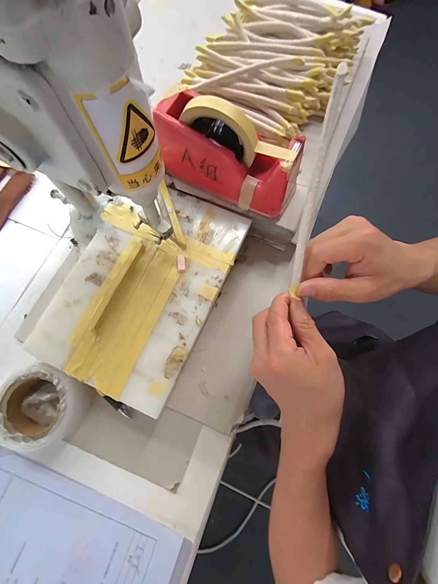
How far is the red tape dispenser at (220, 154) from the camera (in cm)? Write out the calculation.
Edge pixels: (153, 117), (295, 183)
Physical size: about 20.6 cm
Size in the image = sqrt((295 - 153)^2 + (183 - 117)^2) = 157 px
Focal length: about 270 px
Depth = focal length * physical size / size in the image = 270 * 20.6 / 157 = 35.4 cm
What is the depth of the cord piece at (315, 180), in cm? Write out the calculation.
Edge pixels: (342, 61), (291, 295)
Physical size: about 22.1 cm
Size in the image = sqrt((342 - 291)^2 + (295 - 61)^2) = 239 px
Depth = focal length * physical size / size in the image = 270 * 22.1 / 239 = 25.0 cm
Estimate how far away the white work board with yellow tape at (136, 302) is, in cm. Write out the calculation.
Edge pixels: (182, 193), (89, 385)
Physical size: about 29.5 cm
Size in the image = sqrt((182 - 89)^2 + (385 - 193)^2) = 213 px
Depth = focal length * physical size / size in the image = 270 * 29.5 / 213 = 37.4 cm
